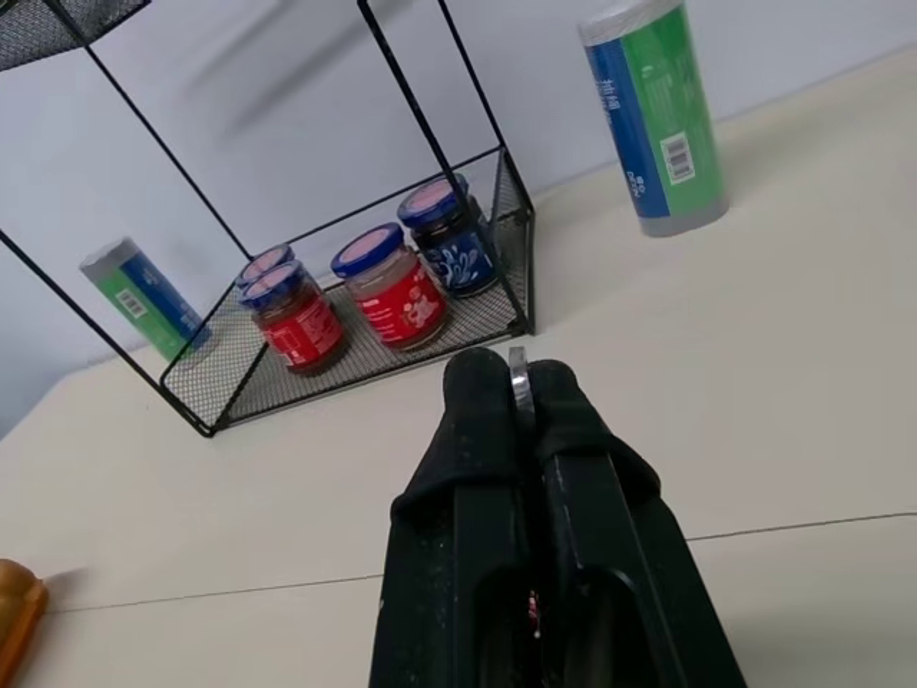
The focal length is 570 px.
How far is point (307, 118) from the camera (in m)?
0.534
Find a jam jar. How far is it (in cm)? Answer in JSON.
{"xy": [390, 285], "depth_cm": 39.7}
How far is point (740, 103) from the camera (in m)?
0.466
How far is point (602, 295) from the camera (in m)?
0.372
